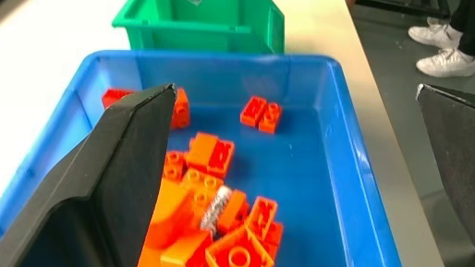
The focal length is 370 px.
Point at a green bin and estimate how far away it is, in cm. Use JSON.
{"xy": [234, 17], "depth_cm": 45.0}
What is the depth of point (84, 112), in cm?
29.4
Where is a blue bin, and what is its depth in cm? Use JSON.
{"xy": [311, 165], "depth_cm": 30.4}
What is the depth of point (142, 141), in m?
0.08
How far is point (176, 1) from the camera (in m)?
0.44
